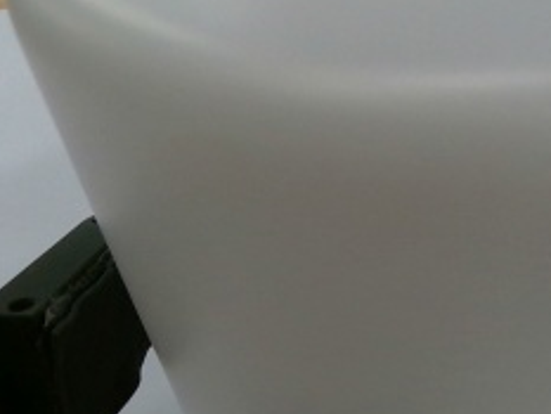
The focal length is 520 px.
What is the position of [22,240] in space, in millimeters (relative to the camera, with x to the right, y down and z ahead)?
(-99, 13, 214)

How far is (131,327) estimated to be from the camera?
0.276ft

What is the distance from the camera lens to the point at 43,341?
2.74 inches

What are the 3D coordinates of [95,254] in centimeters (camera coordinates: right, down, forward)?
(-2.7, 0.7, 8.1)

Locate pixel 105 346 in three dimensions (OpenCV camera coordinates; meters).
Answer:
(-0.025, 0.021, 0.079)

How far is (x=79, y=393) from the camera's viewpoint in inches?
2.96

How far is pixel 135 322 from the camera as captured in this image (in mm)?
85

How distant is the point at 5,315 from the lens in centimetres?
7.0

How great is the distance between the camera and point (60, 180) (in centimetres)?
24.4

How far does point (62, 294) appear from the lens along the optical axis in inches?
2.92

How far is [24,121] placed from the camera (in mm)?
275

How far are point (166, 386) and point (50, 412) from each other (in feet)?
0.34

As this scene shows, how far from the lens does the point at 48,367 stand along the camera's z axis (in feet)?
0.23
